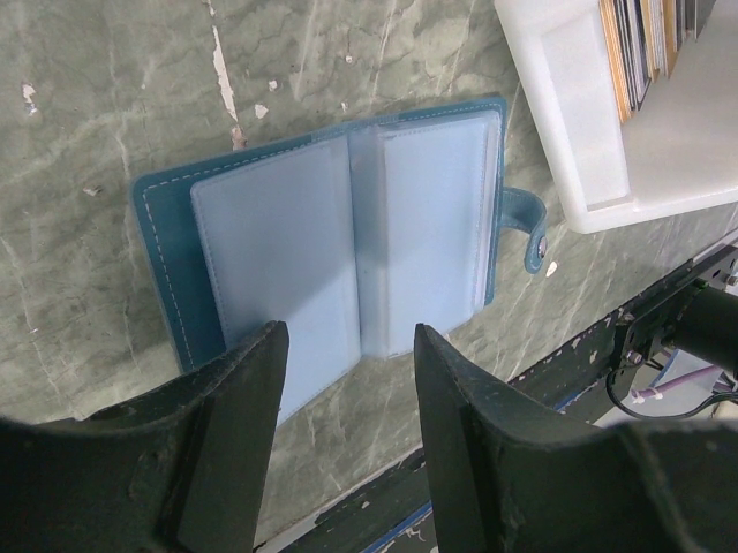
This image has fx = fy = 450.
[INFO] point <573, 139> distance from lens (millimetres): 179
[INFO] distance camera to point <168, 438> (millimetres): 63
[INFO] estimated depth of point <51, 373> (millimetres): 135
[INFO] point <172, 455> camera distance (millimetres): 63
